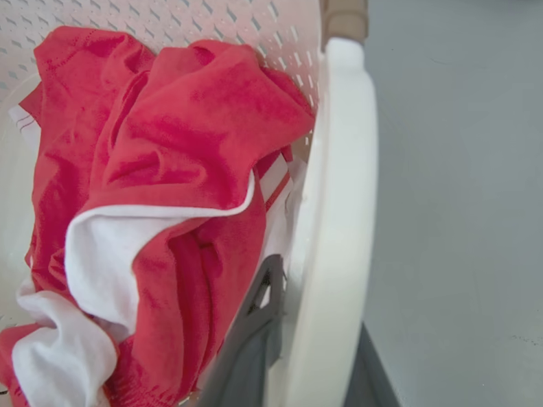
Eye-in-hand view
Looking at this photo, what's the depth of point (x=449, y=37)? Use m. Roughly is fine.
Looking through the camera, point (x=449, y=37) is about 0.21 m away.
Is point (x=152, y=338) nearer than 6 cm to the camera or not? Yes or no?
no
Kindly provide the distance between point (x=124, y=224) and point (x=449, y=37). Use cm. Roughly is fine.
Point (x=124, y=224) and point (x=449, y=37) are 22 cm apart.
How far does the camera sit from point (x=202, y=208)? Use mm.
Relative to the camera, point (x=202, y=208) sits at a depth of 120 mm.
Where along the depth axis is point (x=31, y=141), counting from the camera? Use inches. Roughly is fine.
The z-distance from the camera to point (x=31, y=141) is 10 in.
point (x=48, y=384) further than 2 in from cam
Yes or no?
yes
